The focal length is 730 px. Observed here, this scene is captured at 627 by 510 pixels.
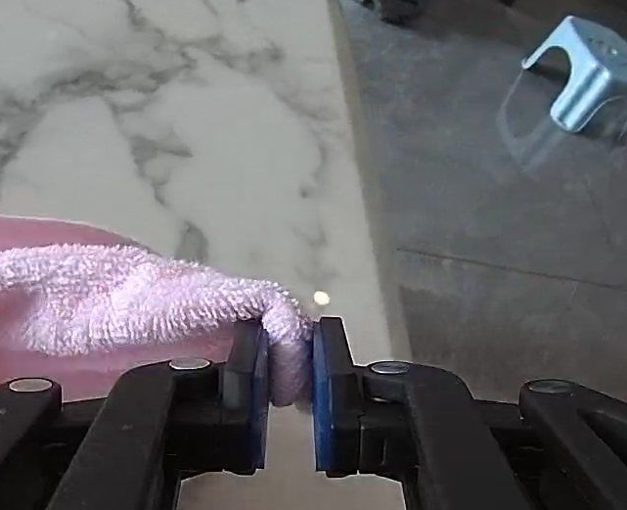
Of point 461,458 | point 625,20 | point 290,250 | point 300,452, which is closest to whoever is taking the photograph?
point 461,458

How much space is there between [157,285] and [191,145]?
24.9 centimetres

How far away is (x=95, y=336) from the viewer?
139 millimetres

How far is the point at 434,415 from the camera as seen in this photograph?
0.087m

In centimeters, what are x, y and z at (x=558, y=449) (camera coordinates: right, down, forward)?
(2.8, 2.3, 8.0)

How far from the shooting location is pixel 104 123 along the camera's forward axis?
1.187ft

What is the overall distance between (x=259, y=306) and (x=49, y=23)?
324 millimetres

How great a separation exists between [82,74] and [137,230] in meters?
0.106

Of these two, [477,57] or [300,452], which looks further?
[477,57]

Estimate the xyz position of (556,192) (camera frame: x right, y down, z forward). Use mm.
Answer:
(414, -100, 1201)

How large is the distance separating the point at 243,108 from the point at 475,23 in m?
1.188

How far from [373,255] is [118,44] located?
0.189m

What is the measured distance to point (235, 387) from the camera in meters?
0.100

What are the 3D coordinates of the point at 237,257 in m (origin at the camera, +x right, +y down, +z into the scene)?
(-0.036, 0.002, 0.346)

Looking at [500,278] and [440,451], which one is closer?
[440,451]

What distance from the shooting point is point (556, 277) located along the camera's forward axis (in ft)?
3.497

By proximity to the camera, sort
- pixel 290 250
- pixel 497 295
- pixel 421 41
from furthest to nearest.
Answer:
pixel 421 41 → pixel 497 295 → pixel 290 250

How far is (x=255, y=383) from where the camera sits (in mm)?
105

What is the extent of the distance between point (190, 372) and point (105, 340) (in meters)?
0.047

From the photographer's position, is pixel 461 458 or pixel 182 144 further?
pixel 182 144

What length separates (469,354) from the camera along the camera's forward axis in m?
0.908

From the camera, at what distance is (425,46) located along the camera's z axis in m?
1.320

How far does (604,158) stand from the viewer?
135.0cm
